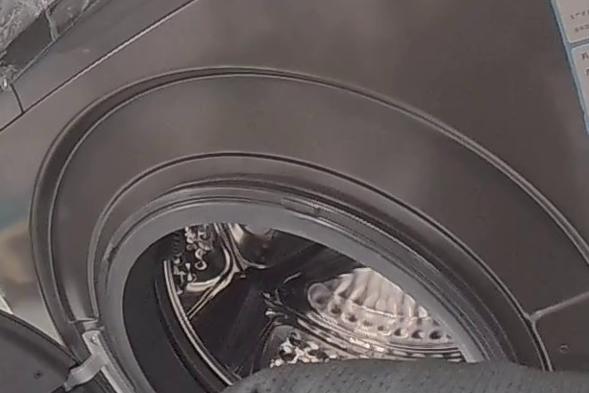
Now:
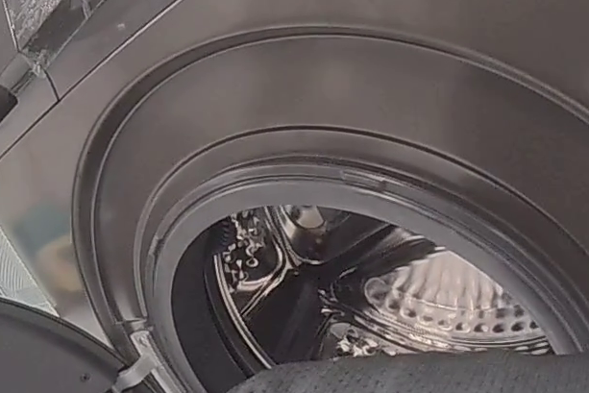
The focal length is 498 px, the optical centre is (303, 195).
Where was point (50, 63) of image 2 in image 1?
[16, 79]
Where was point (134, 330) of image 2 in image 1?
[86, 329]
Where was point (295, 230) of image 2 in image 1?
[243, 235]
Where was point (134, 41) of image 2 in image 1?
[97, 66]
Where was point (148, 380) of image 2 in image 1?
[98, 377]
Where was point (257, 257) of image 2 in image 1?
[205, 260]
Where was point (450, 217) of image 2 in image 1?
[375, 242]
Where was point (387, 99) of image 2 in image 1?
[324, 136]
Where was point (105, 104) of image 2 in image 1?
[67, 120]
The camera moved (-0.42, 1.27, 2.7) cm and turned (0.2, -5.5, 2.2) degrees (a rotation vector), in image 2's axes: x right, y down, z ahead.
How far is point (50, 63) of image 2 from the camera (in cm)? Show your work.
Match in image 1: (16, 79)
Lens distortion: too large to triangulate
Depth by eye ≈ 28.3 cm
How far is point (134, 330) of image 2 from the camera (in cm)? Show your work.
Match in image 1: (86, 329)
Lens distortion: too large to triangulate
Depth by eye ≈ 41.6 cm
